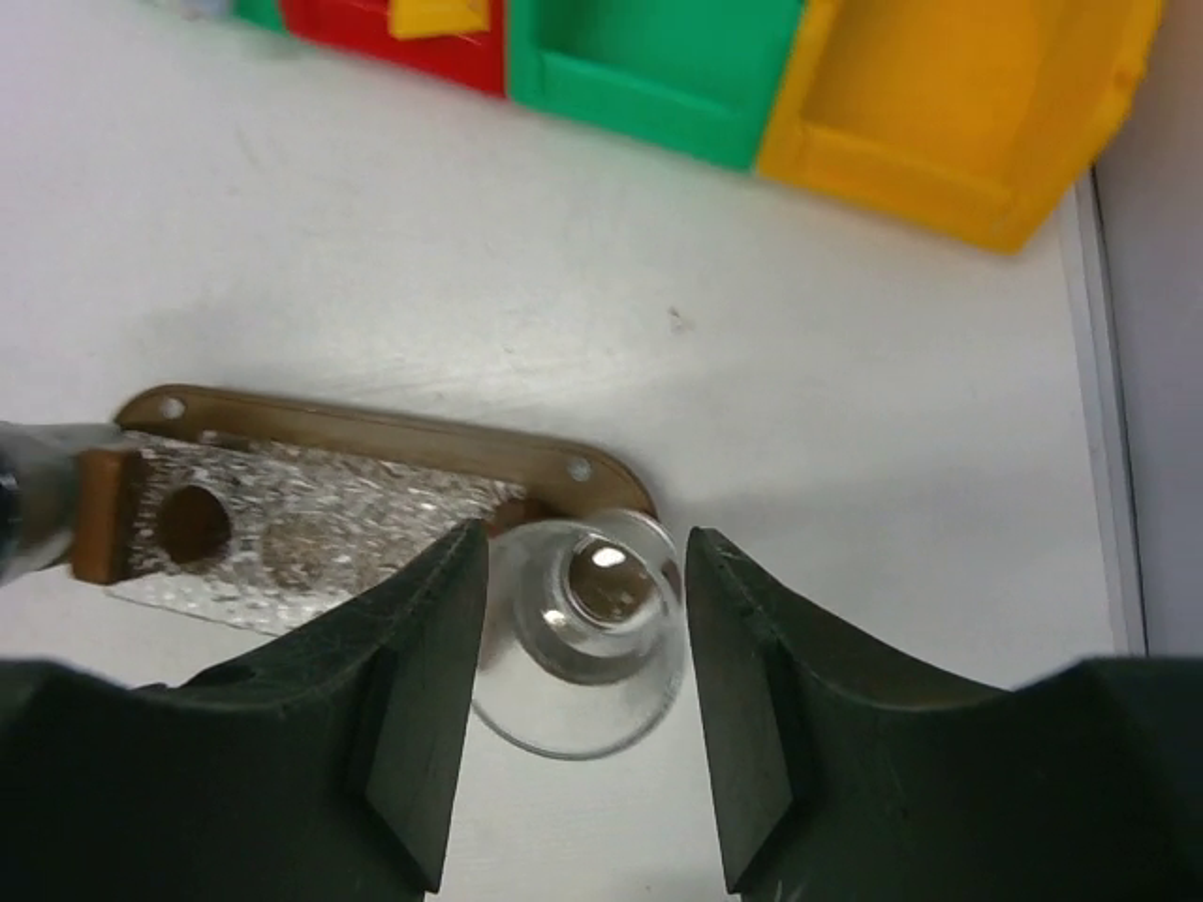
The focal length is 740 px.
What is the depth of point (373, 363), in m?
0.40
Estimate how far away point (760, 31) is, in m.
0.35
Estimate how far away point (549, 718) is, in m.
0.27
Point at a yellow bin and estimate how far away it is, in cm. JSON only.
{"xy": [950, 117], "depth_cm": 34.2}
